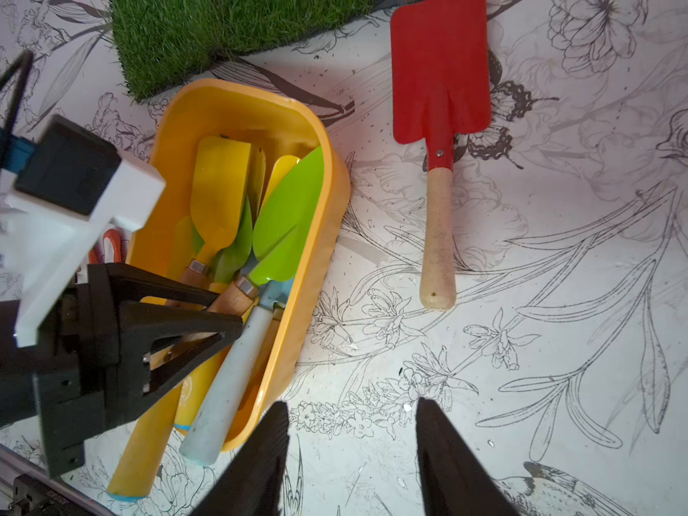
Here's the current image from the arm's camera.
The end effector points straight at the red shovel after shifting 58 mm right and 128 mm up.
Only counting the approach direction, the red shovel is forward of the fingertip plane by 184 mm.
